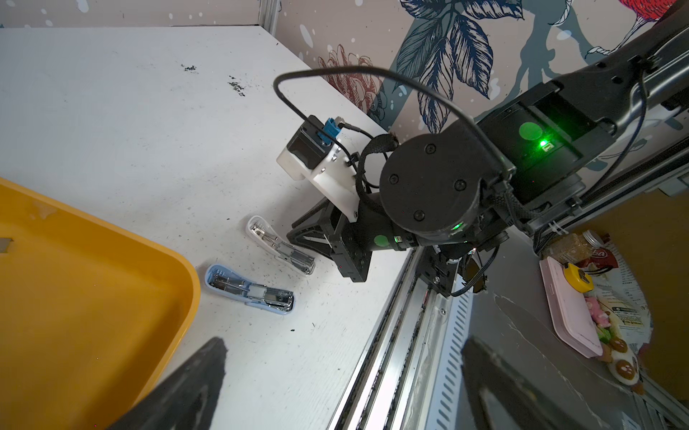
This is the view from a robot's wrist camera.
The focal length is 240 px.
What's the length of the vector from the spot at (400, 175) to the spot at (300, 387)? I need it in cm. around 25.2 centimeters
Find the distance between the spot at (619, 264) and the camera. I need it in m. around 0.613 meters
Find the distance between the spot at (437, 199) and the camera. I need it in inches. around 5.5 inches
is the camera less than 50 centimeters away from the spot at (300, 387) yes
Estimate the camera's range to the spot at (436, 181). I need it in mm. around 142 millimeters
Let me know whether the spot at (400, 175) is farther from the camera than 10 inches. no
